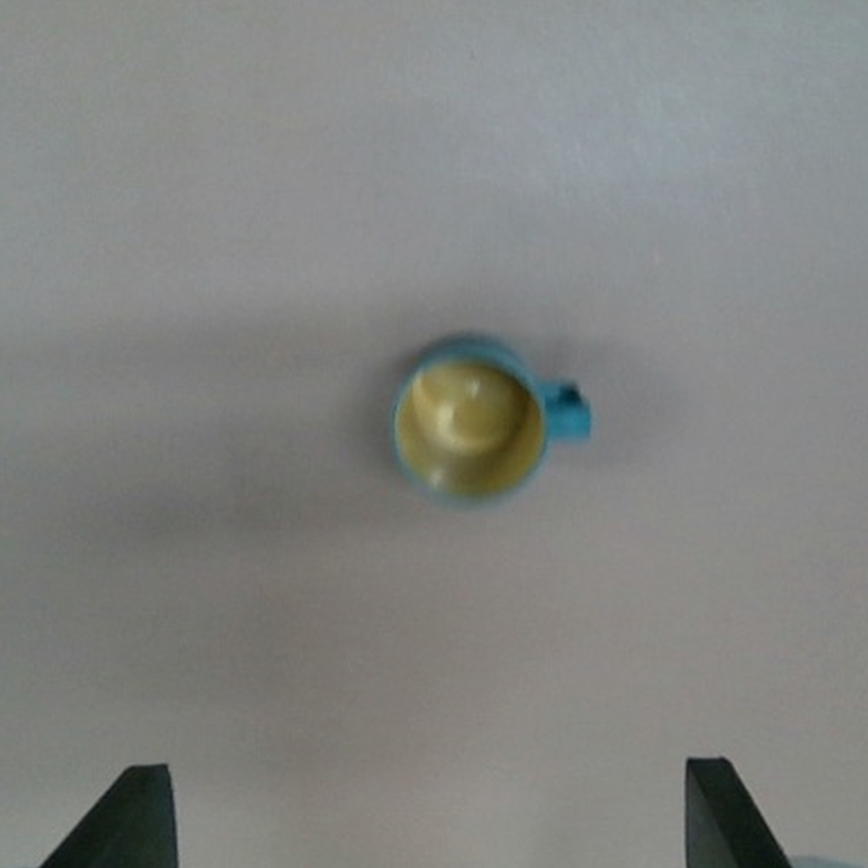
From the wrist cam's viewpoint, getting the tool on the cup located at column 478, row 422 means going up.
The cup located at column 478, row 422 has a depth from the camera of fifty-three centimetres.
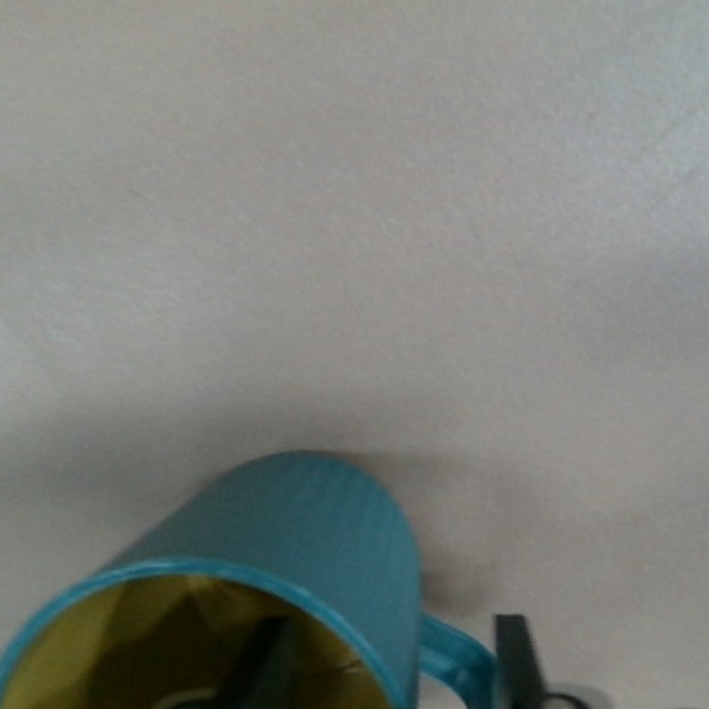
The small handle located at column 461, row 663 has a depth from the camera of eighteen centimetres.
